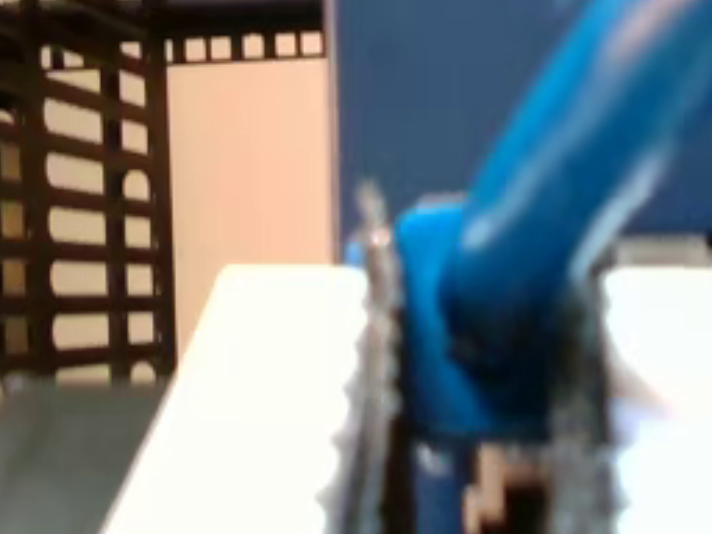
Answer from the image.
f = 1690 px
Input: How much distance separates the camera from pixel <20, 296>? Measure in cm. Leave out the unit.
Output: 46.4
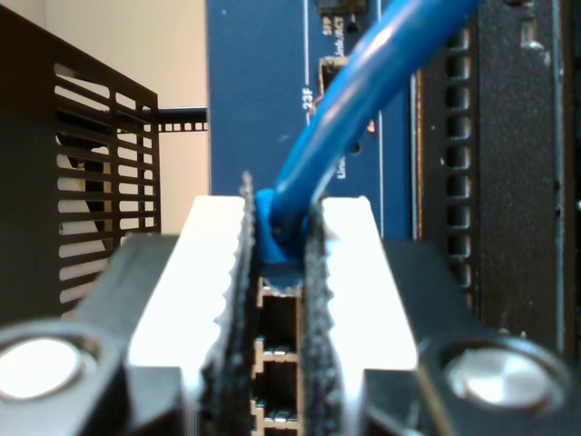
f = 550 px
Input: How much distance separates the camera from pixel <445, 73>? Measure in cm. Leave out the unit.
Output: 10.9
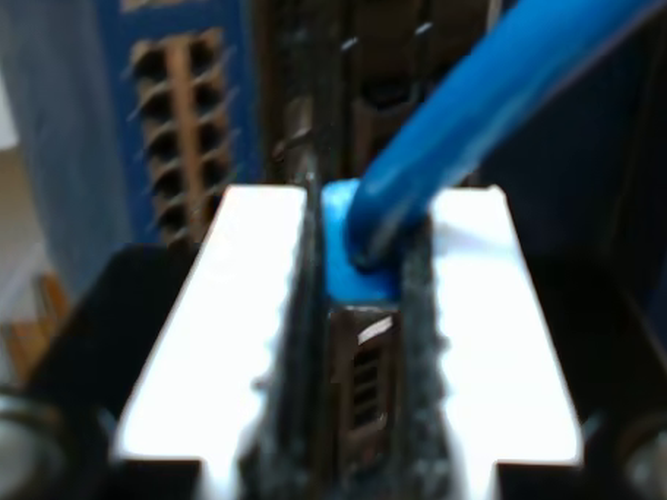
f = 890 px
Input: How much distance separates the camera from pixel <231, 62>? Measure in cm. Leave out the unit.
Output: 28.7
